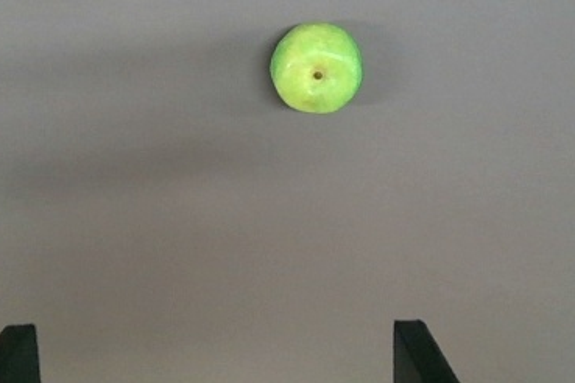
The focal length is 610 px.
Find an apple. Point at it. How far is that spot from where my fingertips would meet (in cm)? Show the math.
Where the fingertips would meet: at (216, 333), depth: about 16.4 cm
Apple: at (317, 64), depth: about 51.8 cm
Forward = object depth - fingertip depth = 51.8 - 16.4 = 35.4 cm
Right of the fingertips: about 6.3 cm
Down from the fingertips: about -10.3 cm
Distance = sqrt(forward^2 + right^2 + down^2) = sqrt(35.4^2 + 6.3^2 + (-10.3)^2) = 37.4 cm
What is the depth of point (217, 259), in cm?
64.1
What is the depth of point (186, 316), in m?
0.66
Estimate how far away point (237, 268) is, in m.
0.64
